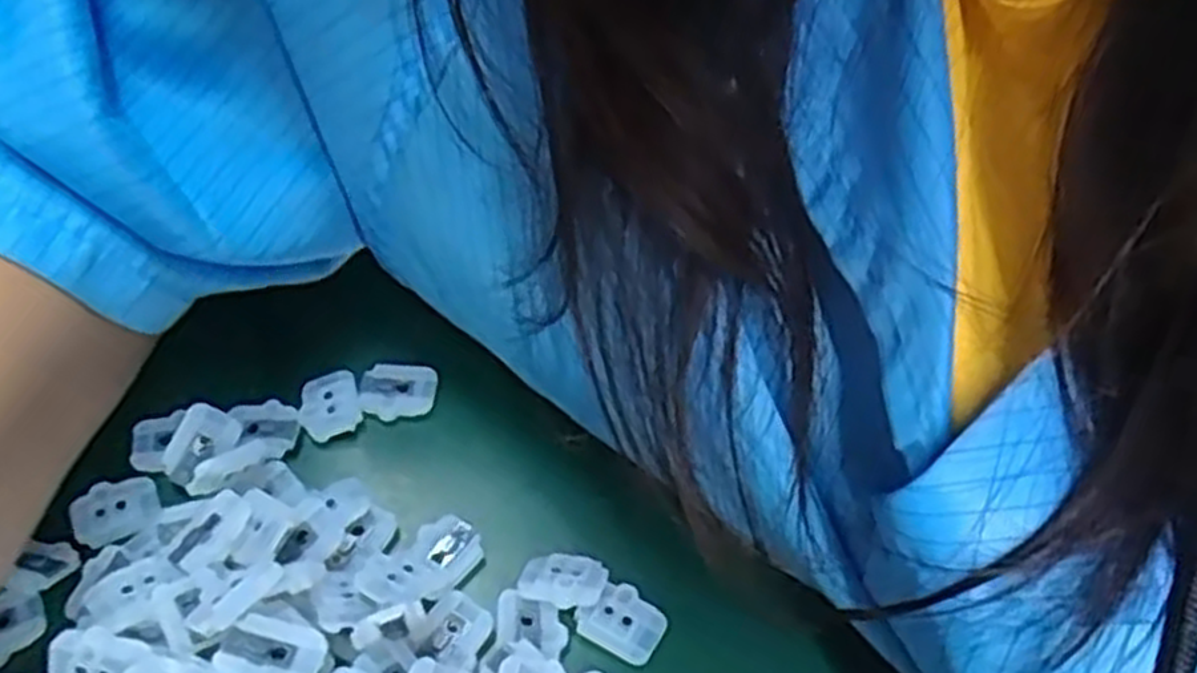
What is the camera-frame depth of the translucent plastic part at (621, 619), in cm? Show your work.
Edges: (577, 607), (653, 652)
Real span parallel to the image plane ~ 2.2 cm
Apparent span = sqrt((653 - 577)**2 + (652 - 607)**2) = 88 px
Focal length ~ 1000 px
Depth = focal length * real span / apparent span = 1000 * 2.2 / 88 = 25.0 cm
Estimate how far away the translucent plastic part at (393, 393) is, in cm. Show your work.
Edges: (358, 393), (436, 393)
Real span parallel to the image plane ~ 2.3 cm
Apparent span = 436 - 358 = 78 px
Depth = focal length * real span / apparent span = 1000 * 2.3 / 78 = 29.5 cm
